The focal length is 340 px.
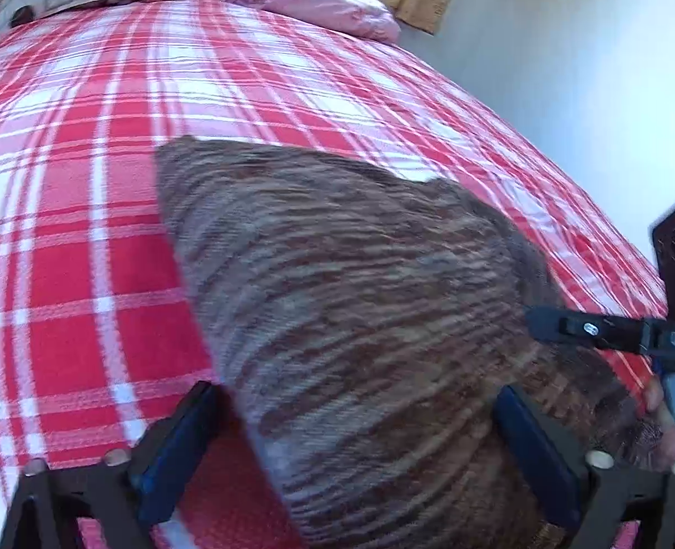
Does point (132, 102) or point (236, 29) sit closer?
point (132, 102)

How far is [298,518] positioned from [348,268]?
0.073 meters

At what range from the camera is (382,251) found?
11.9cm

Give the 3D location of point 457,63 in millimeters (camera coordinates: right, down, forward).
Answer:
(699, -1280, 1699)

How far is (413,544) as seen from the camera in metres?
0.065

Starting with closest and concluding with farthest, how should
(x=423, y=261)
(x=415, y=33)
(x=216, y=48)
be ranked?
(x=423, y=261) → (x=216, y=48) → (x=415, y=33)

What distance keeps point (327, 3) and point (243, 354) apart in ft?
3.687

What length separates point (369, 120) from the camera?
1.151 ft

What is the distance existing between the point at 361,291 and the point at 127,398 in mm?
88

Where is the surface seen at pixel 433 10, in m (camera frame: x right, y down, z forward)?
(0.448, -1.314, 1.279)

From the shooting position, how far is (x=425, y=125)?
417 millimetres

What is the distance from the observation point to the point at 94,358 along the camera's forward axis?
9.9 centimetres

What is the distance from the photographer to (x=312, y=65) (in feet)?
1.457

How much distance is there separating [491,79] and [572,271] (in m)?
1.833

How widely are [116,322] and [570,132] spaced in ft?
5.868

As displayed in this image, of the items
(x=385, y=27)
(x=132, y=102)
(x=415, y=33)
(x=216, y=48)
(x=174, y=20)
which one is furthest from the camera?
(x=415, y=33)

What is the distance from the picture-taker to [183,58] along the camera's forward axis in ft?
1.096

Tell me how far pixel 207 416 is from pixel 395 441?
5.9 cm

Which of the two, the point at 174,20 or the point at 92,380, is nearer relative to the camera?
the point at 92,380

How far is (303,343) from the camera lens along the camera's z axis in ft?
0.276

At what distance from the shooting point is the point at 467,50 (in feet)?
5.355

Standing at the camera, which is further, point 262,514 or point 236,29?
point 236,29

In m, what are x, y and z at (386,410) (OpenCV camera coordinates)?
(0.012, 0.034, 0.081)
